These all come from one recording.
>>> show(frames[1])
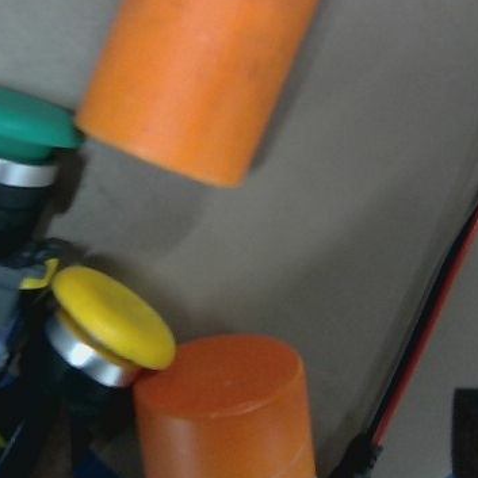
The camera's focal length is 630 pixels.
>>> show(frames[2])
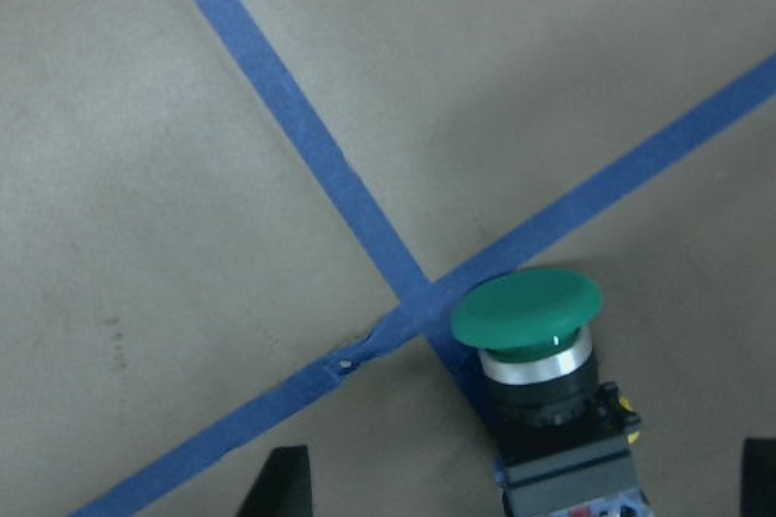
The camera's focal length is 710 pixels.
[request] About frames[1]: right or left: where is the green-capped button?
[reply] Left.
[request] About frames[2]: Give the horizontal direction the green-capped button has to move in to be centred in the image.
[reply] Left.
